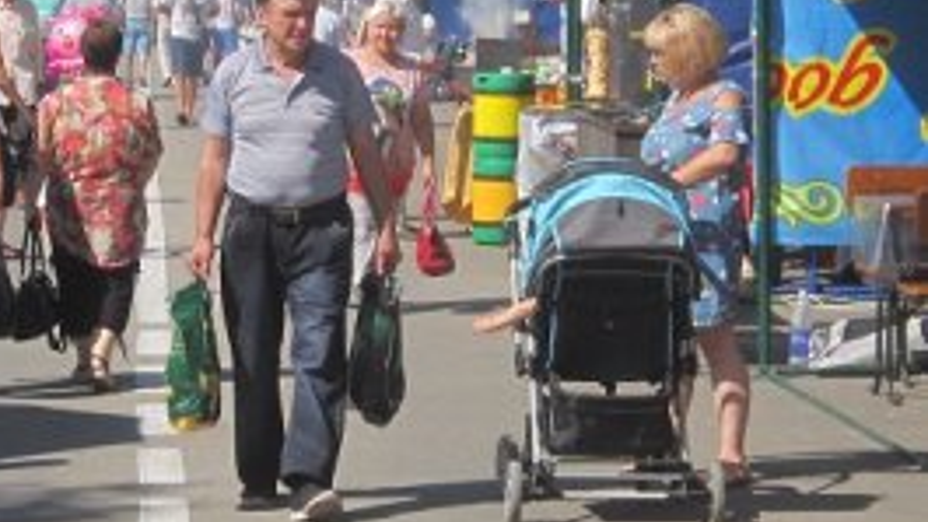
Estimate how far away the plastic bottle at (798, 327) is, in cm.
1374.2
